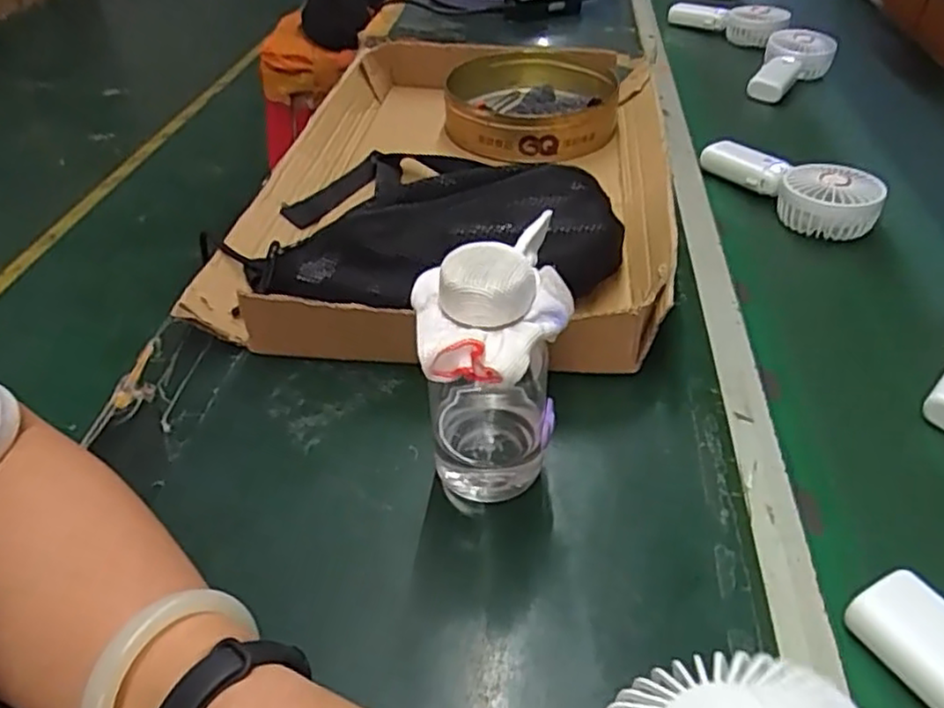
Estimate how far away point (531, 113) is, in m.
0.72
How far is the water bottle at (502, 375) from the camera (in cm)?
36.1
